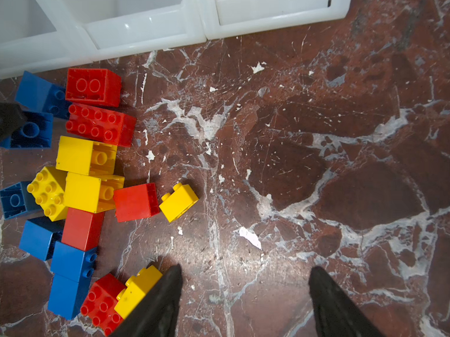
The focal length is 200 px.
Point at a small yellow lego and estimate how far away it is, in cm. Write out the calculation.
Pixel: (178, 202)
Edge pixels: (163, 213), (191, 188)
Apparent span = √((191 − 163)² + (213 − 188)²) = 38 px
Actual span ≈ 3.6 cm
Depth = focal length × actual span ÷ apparent span = 200 × 3.6 ÷ 38 = 18.9 cm
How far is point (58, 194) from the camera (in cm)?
21.5
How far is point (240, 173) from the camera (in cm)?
20.2
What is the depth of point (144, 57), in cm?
22.2
